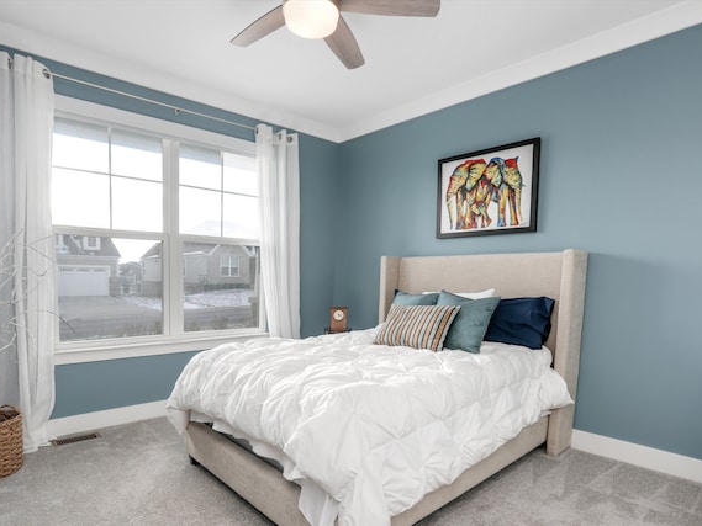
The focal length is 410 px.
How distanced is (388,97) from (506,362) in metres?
2.57

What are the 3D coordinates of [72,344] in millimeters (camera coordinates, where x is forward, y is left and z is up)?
(3000, 2062, -601)

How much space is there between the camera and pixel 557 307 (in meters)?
2.79

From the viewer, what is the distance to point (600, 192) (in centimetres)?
276

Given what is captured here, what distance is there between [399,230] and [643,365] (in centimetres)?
218

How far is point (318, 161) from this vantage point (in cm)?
450

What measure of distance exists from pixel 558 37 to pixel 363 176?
2132 mm

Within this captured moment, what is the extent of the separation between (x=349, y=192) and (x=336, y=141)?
62 cm

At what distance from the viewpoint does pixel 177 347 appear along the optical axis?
11.4ft

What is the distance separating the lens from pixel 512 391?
7.51ft

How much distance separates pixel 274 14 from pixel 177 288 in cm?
234

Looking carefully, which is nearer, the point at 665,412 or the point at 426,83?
the point at 665,412

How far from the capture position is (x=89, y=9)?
2474 mm

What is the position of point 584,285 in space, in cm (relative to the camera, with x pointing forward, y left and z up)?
(276, -154, -15)

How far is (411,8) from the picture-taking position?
1.96 metres

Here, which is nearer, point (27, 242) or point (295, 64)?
point (27, 242)

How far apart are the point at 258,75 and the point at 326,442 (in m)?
2.94

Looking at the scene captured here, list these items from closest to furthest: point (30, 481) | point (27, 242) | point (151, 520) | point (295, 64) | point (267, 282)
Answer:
point (151, 520) < point (30, 481) < point (27, 242) < point (295, 64) < point (267, 282)

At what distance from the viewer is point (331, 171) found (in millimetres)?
4617

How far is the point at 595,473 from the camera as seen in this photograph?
2.43 meters

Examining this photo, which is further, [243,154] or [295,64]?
[243,154]

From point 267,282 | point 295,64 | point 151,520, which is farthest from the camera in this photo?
point 267,282

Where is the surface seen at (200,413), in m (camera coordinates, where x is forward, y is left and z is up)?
(2.28, 0.84, -0.84)
